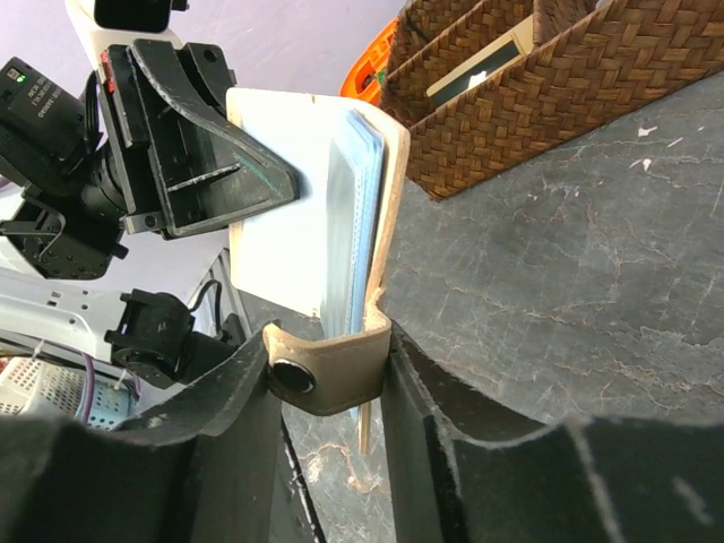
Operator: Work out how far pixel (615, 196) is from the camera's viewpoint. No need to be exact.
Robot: 30 cm
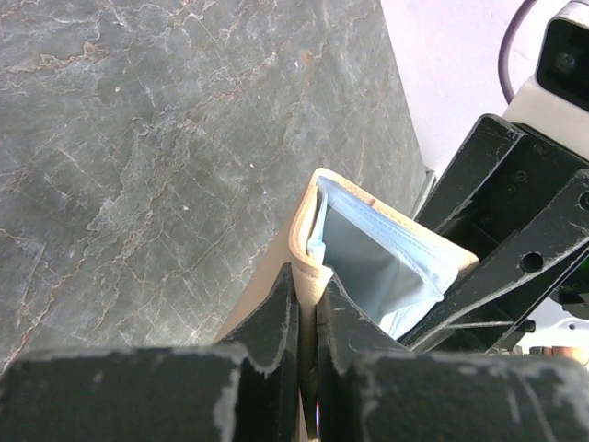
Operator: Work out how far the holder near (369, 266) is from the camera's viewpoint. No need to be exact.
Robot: 14 cm
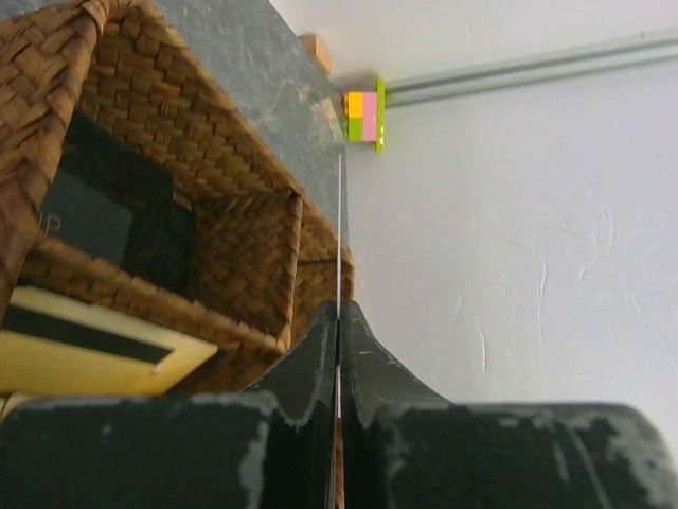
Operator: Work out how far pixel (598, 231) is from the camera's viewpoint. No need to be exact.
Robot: 55 cm
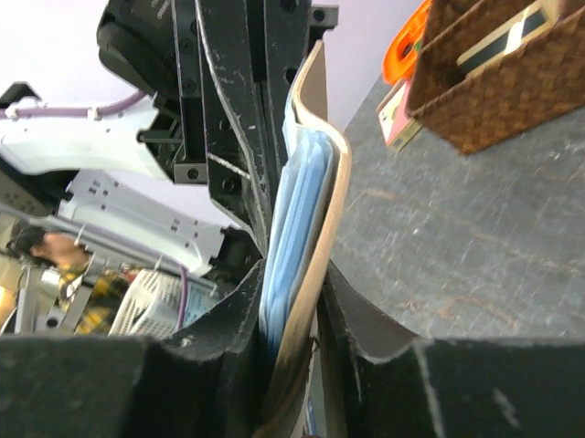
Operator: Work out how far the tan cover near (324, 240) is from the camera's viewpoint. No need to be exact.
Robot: 10 cm
